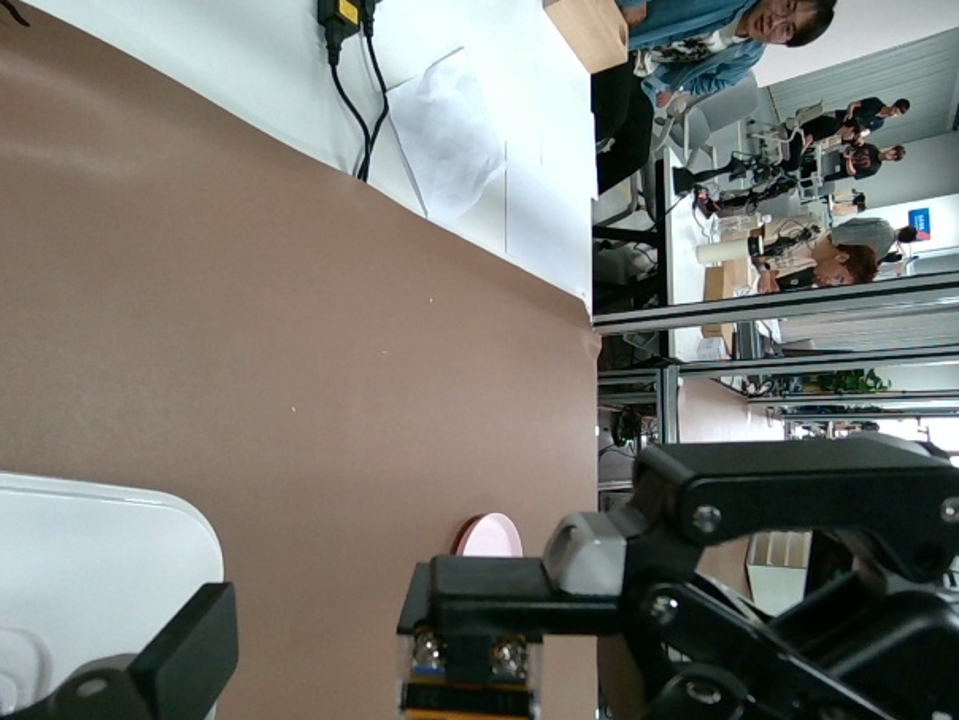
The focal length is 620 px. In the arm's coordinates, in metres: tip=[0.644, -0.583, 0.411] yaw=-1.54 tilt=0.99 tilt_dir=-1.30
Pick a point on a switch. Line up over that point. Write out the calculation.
Switch: at (470, 717)
Where the gripper would land: (417, 619)
Error right in the picture ≈ -0.017 m (as if seen from straight overhead; perspective puts the point's pixel right of the landing spot)
Error up in the picture ≈ -0.013 m
Picture right, in the arm's axes = (cos(yaw), sin(yaw)) = (cos(-1.54), sin(-1.54)) = (0.031, -1.000)
Picture up, in the arm's axes = (-sin(yaw), cos(yaw)) = (1.000, 0.031)
Move = error right × picture right + error up × picture up = -0.017 × (0.031, -1.000) + (-0.013) × (1.000, 0.031) = (-0.014, 0.017) m
New position = tip + move = (0.644, -0.583) + (-0.014, 0.017) = (0.630, -0.566) m
Length of the move = √((-0.014)² + 0.017²) = 0.022 m
Lined up to begin with (within 0.02 m)? 0.022 ≥ 0.02, so no
